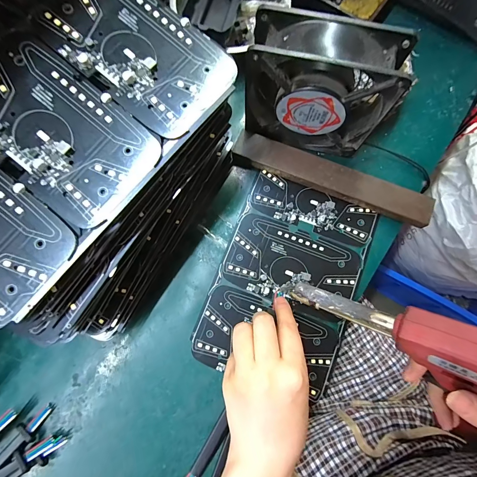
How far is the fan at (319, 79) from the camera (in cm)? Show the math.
Edges: (245, 55), (411, 86)
Actual size ≈ 15.2 cm
Size in the image = √((411 - 245)² + (86 - 55)²) = 169 px
Focal length ≈ 280 px
Depth = focal length × actual size / size in the image = 280 × 15.2 / 169 = 25.2 cm
